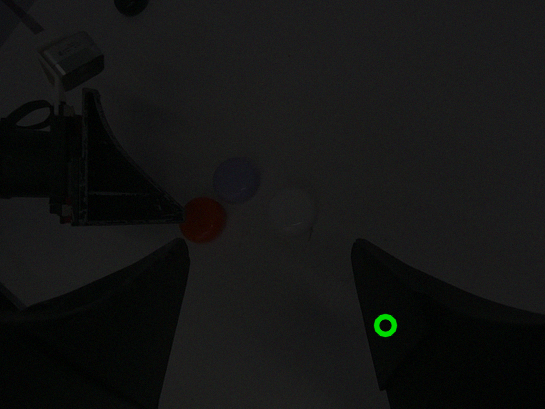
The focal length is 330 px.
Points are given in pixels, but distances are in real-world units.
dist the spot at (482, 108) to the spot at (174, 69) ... 36.3cm.
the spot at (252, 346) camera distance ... 31.1cm.
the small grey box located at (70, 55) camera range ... 25.8cm.
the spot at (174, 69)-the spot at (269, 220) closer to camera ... The spot at (269, 220).
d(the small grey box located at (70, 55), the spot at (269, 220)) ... 21.6cm.
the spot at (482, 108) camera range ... 32.0cm.
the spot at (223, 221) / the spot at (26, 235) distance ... 27.2cm.
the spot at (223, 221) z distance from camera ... 34.5cm.
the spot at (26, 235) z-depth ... 41.6cm.
